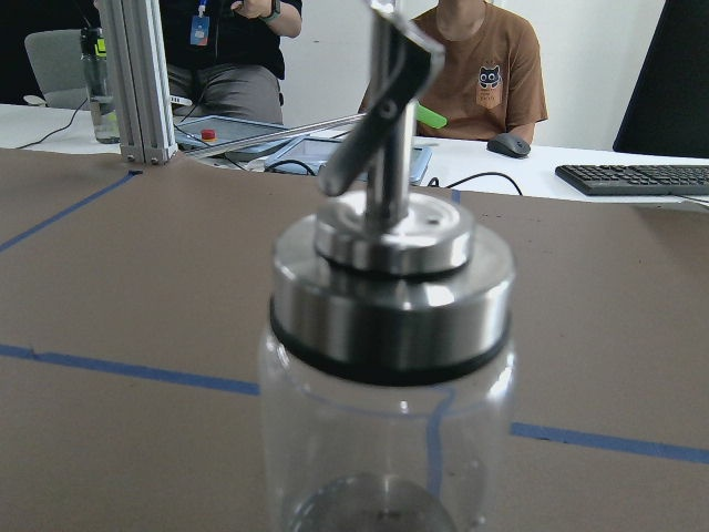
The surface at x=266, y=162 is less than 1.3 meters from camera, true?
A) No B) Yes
B)

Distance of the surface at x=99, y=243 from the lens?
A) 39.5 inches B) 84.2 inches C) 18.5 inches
C)

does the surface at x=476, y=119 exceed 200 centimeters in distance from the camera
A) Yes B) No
B)

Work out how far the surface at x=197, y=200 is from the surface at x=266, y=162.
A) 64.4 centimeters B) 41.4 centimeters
B)

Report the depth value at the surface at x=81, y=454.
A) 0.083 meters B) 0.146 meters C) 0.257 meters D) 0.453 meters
C)

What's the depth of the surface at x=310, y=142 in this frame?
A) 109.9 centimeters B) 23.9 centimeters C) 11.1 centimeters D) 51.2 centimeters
A)

